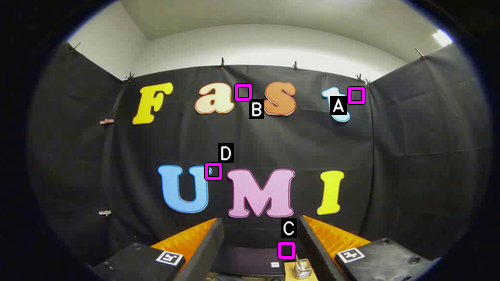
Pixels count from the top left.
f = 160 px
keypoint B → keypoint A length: 84.8 cm
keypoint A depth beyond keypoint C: 29.4 cm
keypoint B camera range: 94.6 cm
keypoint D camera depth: 82.0 cm
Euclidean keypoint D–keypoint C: 67.5 cm
